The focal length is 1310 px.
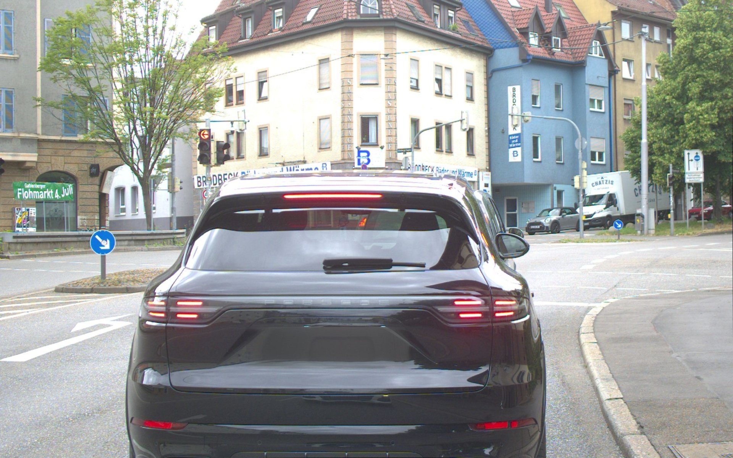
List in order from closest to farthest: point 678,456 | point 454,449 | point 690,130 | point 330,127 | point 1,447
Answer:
point 454,449, point 678,456, point 1,447, point 690,130, point 330,127

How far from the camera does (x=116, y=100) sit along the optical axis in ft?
190

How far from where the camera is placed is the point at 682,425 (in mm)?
8173

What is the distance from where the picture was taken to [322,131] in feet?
234

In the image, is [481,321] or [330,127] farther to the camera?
[330,127]

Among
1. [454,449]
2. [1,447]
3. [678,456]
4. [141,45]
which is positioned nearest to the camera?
[454,449]

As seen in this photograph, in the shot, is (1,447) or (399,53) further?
(399,53)

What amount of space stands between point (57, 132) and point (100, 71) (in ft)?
11.4

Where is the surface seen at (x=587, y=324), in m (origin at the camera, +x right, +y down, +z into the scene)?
(2.64, 1.17, 15.46)

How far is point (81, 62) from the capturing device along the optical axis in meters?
56.9

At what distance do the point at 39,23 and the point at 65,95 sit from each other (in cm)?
333

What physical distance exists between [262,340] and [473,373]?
2.99 feet

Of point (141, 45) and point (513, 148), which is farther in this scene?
point (513, 148)

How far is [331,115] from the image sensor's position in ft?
232

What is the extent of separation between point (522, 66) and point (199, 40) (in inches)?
1275

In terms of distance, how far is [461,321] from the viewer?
561cm

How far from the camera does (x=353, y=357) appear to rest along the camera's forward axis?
5574mm

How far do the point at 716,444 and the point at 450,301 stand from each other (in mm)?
2754

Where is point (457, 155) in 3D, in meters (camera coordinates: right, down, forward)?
(5.26, -3.85, 74.04)

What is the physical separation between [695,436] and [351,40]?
62.6m

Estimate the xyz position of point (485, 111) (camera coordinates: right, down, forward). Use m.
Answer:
(7.18, -6.61, 77.14)

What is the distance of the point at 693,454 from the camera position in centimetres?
742

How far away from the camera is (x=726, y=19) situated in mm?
64044
